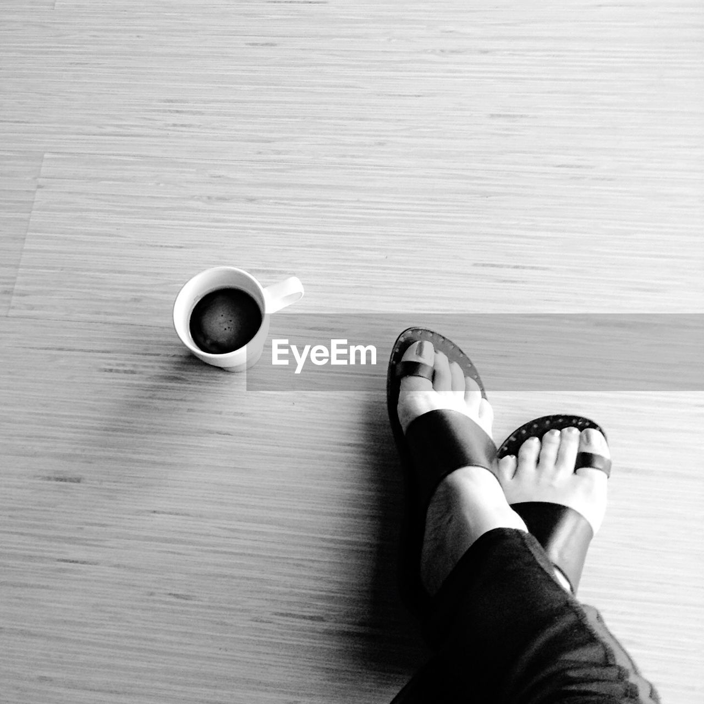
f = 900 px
(1) Tell me the distance from the viewpoint to the black leather sandal near [429, 452]. Measure in centimeters.
Solution: approx. 79.4 centimetres
(2) How far back from the lens is the point at [303, 312]? Measure in centimeters.
Solution: approx. 84.1 centimetres
(3) How much is the distance from the black leather sandal near [429, 452] to the white coffee mug near [249, 287]? Measure in centimeters.
Solution: approx. 21.5 centimetres
(4) what is distance of the white coffee mug to the camera
Measure in centimeters.
Solution: approx. 74.5 centimetres
(5) Need depth of the point at [362, 463] from the camera. Measure in centimeters.
Solution: approx. 81.5 centimetres
